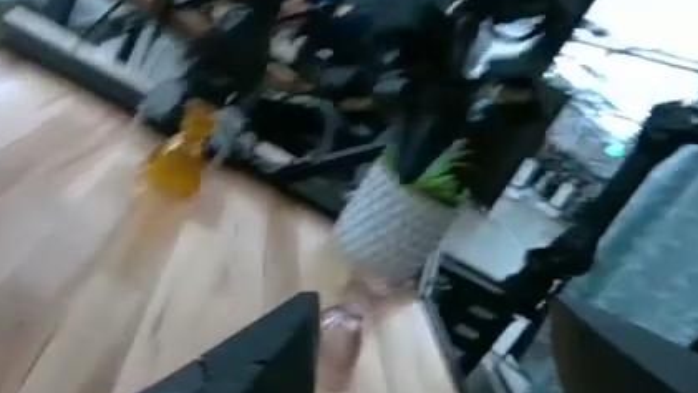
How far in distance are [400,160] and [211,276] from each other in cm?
21.9

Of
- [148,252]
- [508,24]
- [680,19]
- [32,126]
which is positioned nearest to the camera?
[508,24]

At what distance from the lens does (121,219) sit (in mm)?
521

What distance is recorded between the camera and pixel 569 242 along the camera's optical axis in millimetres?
893

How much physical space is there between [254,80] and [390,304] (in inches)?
13.54

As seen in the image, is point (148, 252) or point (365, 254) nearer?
point (148, 252)

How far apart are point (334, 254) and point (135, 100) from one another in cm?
34.2

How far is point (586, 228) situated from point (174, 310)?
2.263ft

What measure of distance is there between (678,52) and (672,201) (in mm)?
2089

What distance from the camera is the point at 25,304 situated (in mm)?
369

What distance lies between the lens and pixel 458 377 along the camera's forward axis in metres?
0.623

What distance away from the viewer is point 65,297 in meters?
0.392

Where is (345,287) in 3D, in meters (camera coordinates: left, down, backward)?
(0.004, 0.114, -0.665)

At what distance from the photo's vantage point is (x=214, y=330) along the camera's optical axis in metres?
0.450

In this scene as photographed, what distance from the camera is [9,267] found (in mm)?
389

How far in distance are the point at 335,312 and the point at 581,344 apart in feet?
1.254

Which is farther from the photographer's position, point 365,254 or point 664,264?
point 664,264

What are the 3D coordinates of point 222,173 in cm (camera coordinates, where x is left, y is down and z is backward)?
(17.4, -3.1, -76.6)

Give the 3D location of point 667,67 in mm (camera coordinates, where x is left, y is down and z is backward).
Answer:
(-2001, -816, -3278)

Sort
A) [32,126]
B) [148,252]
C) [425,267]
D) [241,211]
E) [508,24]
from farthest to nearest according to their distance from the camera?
[425,267]
[241,211]
[32,126]
[148,252]
[508,24]

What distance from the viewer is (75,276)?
419 mm

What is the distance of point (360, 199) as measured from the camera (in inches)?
30.10

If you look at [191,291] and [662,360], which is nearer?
[662,360]
